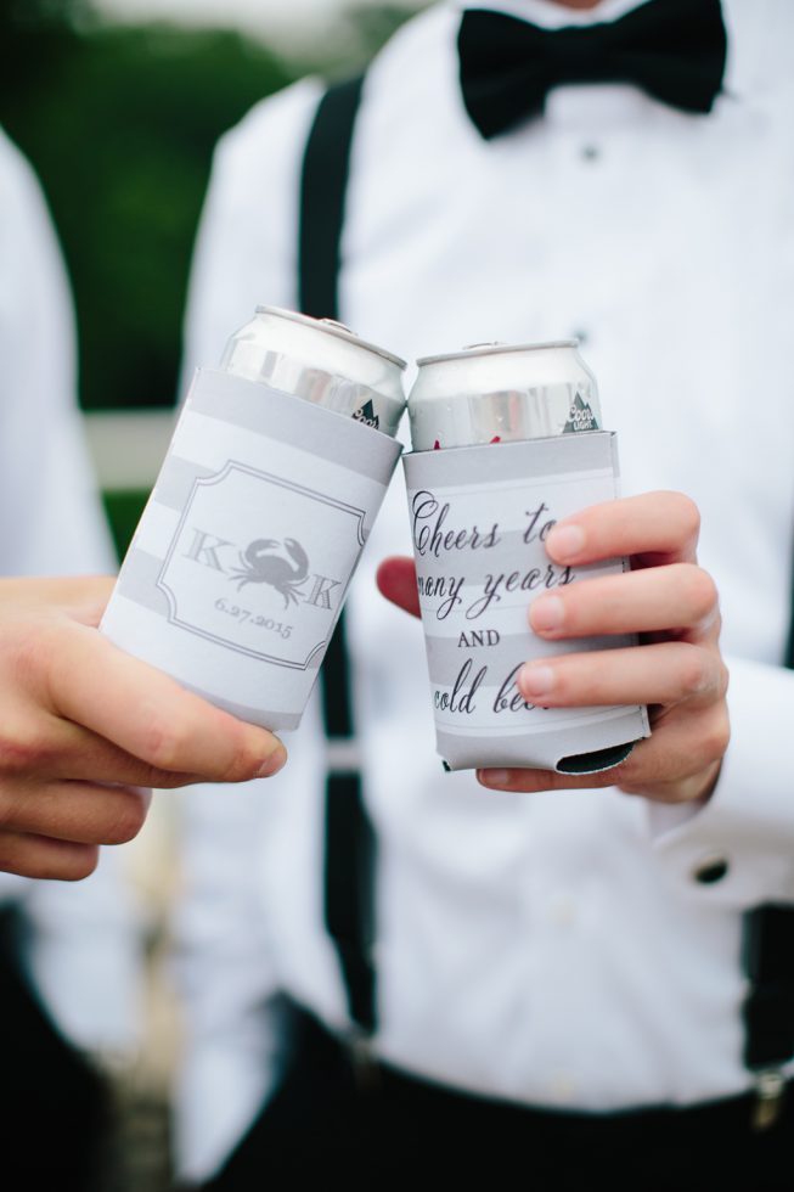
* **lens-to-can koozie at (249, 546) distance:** 48.4 cm.
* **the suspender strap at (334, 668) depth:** 68.5 cm.
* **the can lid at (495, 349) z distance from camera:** 48.8 cm.
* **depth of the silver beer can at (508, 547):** 48.7 cm.
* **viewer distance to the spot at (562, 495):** 48.6 cm.
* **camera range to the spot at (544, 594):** 48.7 cm.
